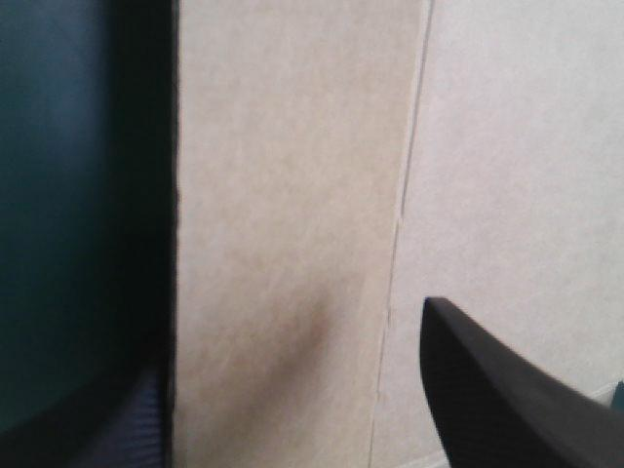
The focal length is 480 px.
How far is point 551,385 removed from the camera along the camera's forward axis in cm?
7.9

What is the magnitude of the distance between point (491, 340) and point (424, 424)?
0.433ft

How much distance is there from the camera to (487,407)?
82 millimetres

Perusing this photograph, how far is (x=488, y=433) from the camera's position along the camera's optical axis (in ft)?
0.267

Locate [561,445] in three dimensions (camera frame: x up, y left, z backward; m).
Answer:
(-0.030, -0.032, -0.061)

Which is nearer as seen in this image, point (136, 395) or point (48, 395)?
point (136, 395)

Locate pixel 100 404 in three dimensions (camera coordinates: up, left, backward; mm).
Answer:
(-30, 32, -75)

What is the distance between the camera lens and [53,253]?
0.382 ft

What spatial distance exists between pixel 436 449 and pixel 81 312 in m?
0.169

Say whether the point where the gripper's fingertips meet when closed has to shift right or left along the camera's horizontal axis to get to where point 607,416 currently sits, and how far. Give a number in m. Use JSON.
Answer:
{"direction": "right", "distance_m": 0.041}

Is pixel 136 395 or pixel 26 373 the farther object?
pixel 26 373

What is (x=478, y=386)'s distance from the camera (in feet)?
0.280

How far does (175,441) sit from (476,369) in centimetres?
5.9

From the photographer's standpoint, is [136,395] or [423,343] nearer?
[136,395]

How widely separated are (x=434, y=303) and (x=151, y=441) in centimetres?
6.5

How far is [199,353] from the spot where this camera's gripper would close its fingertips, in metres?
0.032

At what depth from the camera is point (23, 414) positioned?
0.399 feet

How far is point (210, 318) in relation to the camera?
9.9cm

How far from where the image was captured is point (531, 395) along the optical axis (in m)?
0.076

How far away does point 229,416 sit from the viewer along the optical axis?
107 millimetres

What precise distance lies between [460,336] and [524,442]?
28 mm

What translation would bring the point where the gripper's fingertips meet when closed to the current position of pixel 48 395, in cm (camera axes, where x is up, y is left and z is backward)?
(-1.6, 6.7, -0.4)

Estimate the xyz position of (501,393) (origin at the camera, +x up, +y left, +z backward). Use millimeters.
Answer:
(-29, -30, -77)

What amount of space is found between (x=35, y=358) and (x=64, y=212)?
0.124 feet
